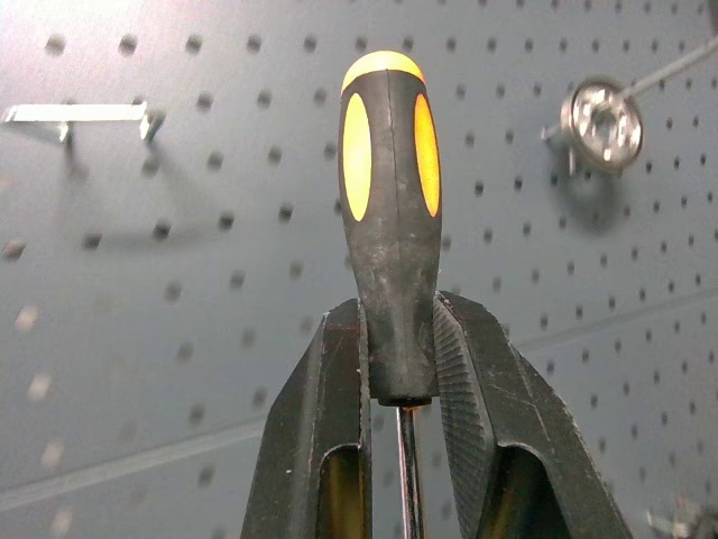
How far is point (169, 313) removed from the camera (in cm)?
18.2

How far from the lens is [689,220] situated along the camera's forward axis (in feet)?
0.940

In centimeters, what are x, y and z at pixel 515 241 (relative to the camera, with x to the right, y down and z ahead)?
(8.5, -1.6, 23.9)

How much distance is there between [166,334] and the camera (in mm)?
181

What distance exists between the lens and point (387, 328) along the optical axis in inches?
3.73

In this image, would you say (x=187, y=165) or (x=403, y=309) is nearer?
(x=403, y=309)

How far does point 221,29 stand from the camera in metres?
0.196

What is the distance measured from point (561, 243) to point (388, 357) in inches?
7.63

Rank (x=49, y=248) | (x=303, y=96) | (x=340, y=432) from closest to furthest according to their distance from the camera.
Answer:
(x=340, y=432) < (x=49, y=248) < (x=303, y=96)

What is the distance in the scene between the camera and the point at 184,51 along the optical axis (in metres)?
0.191

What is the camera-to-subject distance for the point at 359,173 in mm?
101

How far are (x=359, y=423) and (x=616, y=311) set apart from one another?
0.253 metres

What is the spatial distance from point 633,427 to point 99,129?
0.323m

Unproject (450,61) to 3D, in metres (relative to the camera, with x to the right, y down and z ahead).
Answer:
(0.049, -0.111, 0.232)

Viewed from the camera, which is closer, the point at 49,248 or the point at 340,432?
the point at 340,432

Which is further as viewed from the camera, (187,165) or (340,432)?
(187,165)

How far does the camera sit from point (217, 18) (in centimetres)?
19.6

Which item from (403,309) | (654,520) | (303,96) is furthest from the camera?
(654,520)

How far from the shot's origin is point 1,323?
0.538 feet

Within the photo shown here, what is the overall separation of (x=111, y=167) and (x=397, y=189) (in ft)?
0.451

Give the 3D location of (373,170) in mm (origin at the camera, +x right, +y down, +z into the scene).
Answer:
(3, -23, 99)

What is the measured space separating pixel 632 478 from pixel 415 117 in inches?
10.67

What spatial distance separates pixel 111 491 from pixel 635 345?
0.940ft
